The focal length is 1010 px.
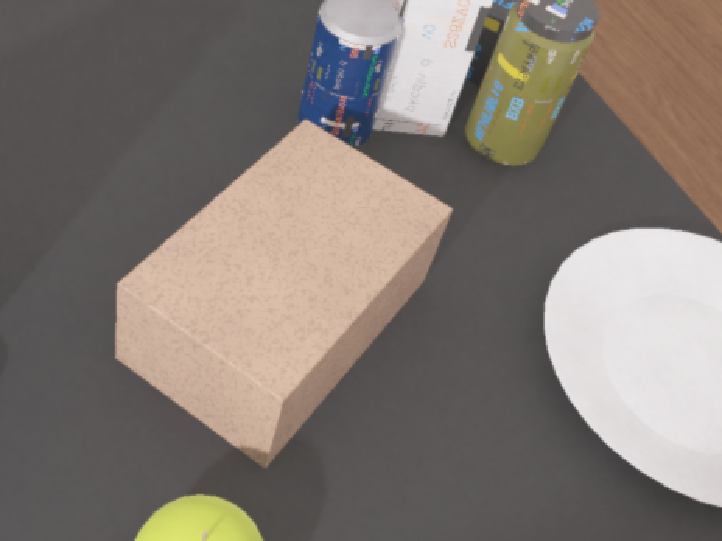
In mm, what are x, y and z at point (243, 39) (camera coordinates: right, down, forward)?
(-109, -214, 923)

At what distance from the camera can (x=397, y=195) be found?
2.357ft

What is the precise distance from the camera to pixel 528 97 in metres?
0.818

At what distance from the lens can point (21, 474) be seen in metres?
0.627

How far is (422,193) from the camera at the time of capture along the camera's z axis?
72.4 cm

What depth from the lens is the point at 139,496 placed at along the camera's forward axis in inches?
24.98

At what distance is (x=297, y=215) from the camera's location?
0.688m

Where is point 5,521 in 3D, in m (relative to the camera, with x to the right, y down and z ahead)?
(-0.215, 0.152, 0.607)

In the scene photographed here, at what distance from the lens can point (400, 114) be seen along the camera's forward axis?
2.851ft

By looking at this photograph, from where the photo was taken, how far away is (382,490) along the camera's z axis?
67.2 cm

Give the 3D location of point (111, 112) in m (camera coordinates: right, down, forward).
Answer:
(-0.209, -0.132, 0.833)

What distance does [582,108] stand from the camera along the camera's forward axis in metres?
0.955
